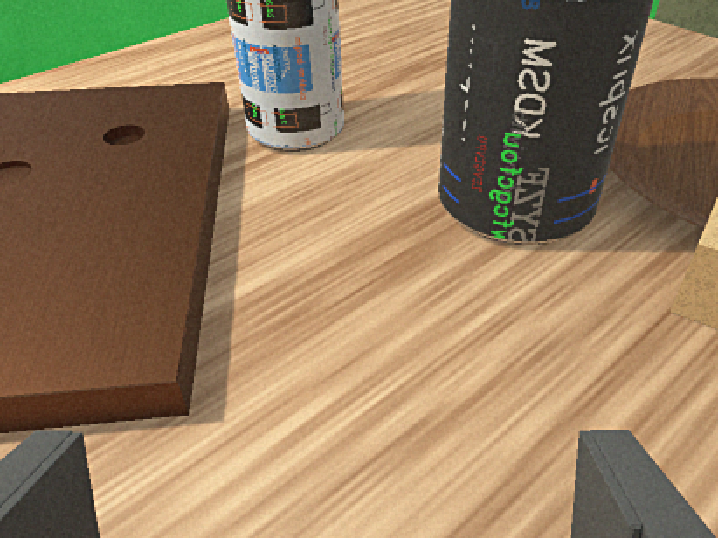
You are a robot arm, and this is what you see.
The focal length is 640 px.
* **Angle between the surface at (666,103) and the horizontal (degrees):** 21
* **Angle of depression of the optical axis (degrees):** 41
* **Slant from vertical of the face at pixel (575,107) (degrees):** 0
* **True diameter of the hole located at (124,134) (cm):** 2.0
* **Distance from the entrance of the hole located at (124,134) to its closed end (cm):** 0.6
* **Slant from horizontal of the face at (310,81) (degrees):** 90
